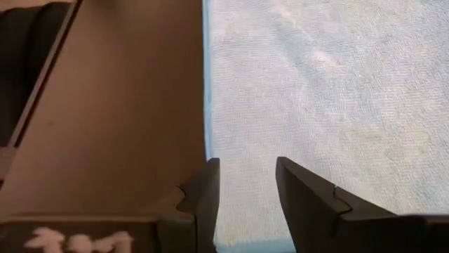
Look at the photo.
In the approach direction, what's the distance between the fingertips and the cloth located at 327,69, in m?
About 0.085 meters along the axis.
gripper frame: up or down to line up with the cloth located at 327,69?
Move up.
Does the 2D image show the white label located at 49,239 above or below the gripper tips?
The white label located at 49,239 appears below the gripper tips in the 2D image.
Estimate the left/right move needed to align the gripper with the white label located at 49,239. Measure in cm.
Maybe 3.8 centimeters to the left.
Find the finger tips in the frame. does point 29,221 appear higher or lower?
In the frame, point 29,221 appears lower than the finger tips.
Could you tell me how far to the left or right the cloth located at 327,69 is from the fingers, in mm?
Just about 69 millimeters to the right.
